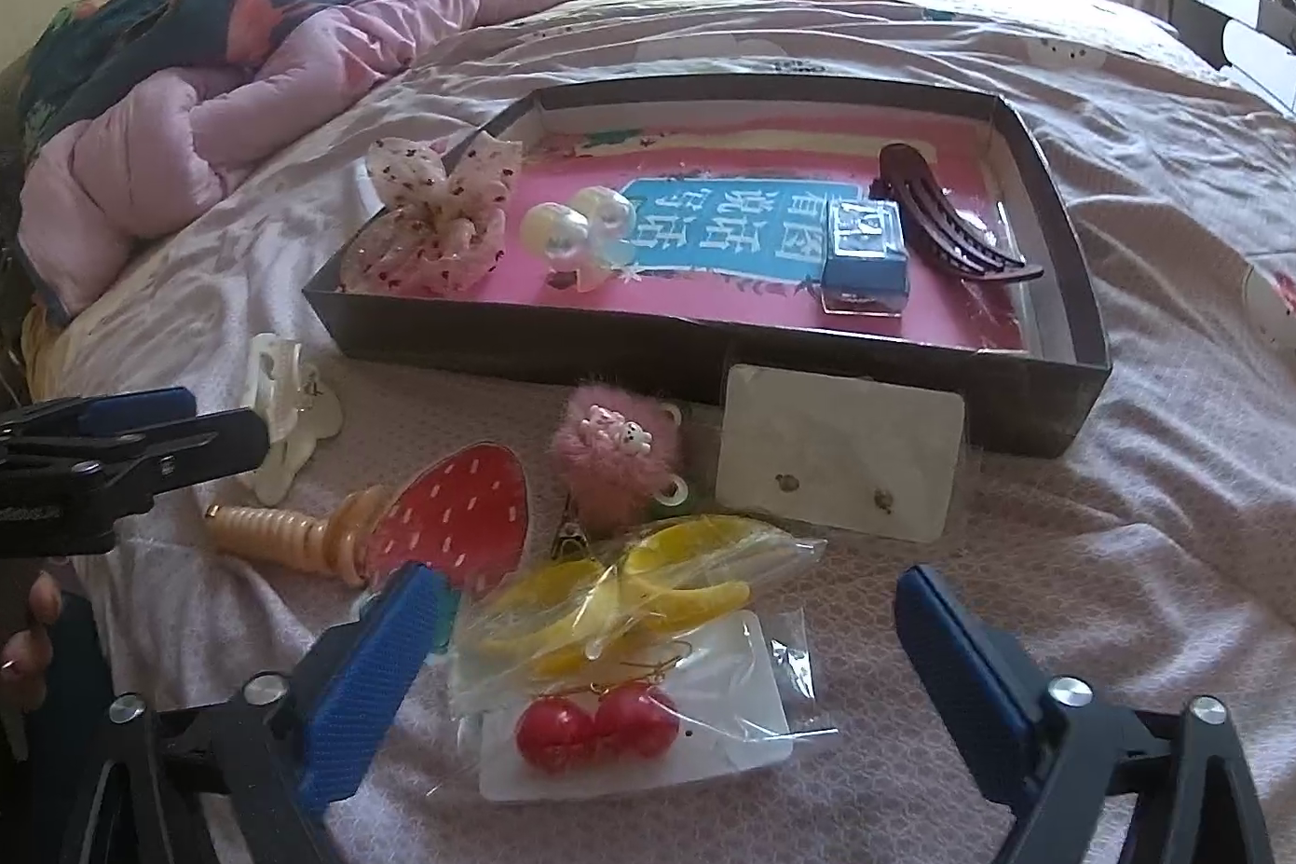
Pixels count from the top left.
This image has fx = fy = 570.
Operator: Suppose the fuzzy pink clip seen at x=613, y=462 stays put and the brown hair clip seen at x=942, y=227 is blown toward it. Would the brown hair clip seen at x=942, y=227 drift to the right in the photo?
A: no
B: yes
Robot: A: no
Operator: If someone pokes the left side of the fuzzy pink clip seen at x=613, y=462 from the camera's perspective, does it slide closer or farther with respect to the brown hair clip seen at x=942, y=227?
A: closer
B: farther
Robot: A: closer
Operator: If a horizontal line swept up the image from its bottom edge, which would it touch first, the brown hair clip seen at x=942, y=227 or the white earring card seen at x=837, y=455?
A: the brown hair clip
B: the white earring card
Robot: B: the white earring card
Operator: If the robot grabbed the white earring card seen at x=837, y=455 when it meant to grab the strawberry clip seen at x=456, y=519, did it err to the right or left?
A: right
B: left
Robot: A: right
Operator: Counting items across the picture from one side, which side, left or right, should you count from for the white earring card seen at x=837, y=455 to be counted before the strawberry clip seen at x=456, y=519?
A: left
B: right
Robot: B: right
